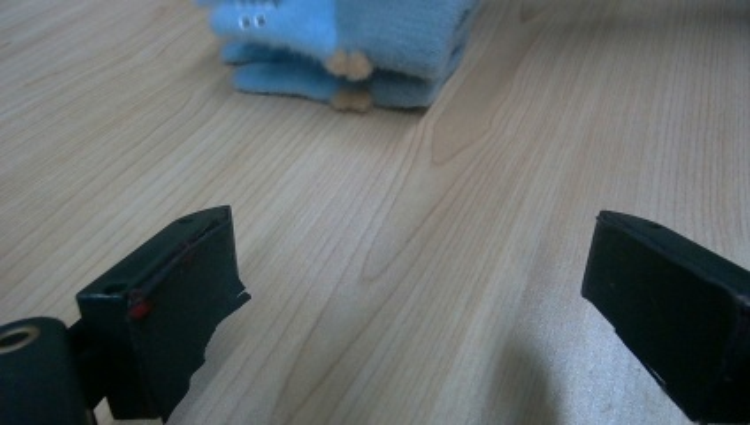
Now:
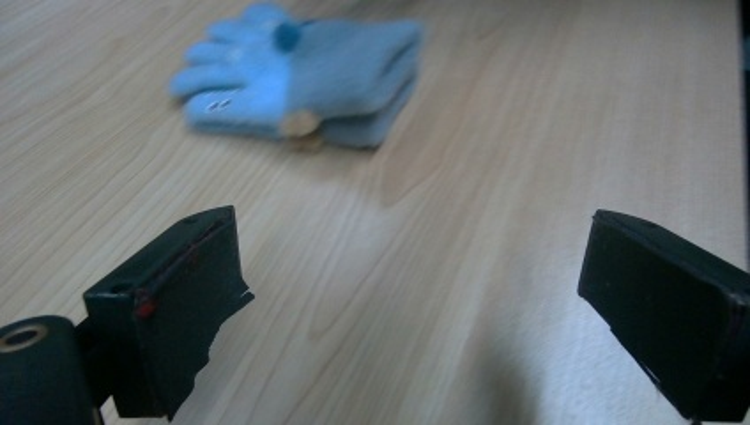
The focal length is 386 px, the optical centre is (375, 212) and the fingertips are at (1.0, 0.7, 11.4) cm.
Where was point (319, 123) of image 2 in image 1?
[372, 71]
